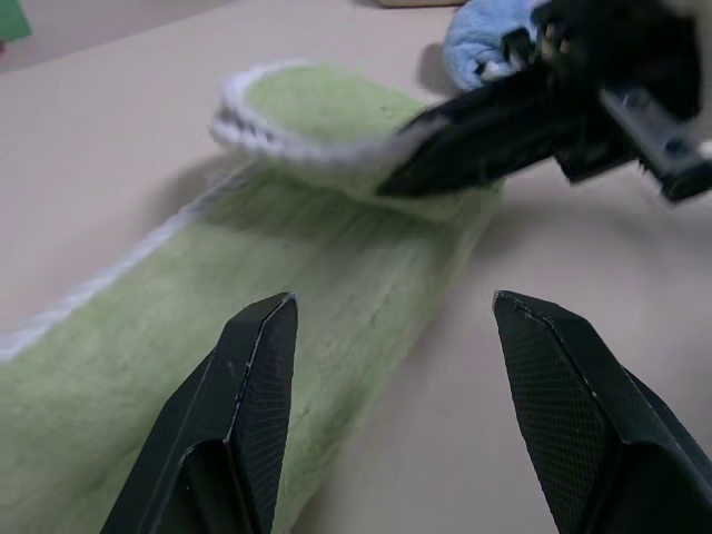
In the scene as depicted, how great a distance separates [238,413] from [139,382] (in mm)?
96

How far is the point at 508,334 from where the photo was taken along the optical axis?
9.8cm

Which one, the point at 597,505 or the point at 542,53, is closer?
the point at 597,505

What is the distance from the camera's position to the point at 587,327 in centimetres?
7.6

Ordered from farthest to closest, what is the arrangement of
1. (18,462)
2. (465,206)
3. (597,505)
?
(465,206)
(18,462)
(597,505)

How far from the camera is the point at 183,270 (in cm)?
17.5

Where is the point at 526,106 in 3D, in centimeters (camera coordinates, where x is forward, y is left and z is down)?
(15.0, -5.9, -5.6)

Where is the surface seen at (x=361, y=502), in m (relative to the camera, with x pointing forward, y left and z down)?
(0.123, -0.001, 0.066)

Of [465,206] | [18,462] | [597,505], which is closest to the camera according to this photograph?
[597,505]

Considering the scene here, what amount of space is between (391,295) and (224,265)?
68mm

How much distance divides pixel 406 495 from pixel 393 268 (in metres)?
0.082

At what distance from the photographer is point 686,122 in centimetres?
13.9

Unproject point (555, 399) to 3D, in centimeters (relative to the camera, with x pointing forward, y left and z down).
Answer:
(7.4, -3.4, 2.2)

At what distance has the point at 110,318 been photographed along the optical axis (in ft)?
0.513

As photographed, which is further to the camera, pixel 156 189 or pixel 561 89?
pixel 156 189

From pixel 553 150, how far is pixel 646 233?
10.0 cm

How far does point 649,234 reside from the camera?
0.716 feet

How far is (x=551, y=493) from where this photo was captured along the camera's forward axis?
0.077m

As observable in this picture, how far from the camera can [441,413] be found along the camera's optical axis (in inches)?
5.58

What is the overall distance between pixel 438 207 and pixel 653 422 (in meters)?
0.132

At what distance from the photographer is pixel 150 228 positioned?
0.686 ft

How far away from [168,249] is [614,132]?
171 millimetres

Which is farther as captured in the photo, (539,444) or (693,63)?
(693,63)
